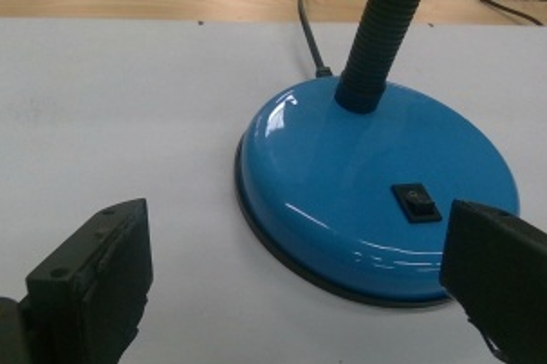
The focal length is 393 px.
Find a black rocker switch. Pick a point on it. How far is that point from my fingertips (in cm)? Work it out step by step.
Where the fingertips would meet: pixel (289, 242), depth ≈ 11.4 cm
Black rocker switch: pixel (416, 200), depth ≈ 16.9 cm
Ahead = object depth - fingertip depth = 16.9 - 11.4 = 5.5 cm
Right of the fingertips ≈ 6.0 cm
Down from the fingertips ≈ -1.4 cm
Total distance = √(ahead² + right² + down²) = √(5.5² + 6.0² + (-1.4)²) = 8.3 cm
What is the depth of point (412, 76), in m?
0.284
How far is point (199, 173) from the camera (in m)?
0.202
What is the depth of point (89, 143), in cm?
20.6
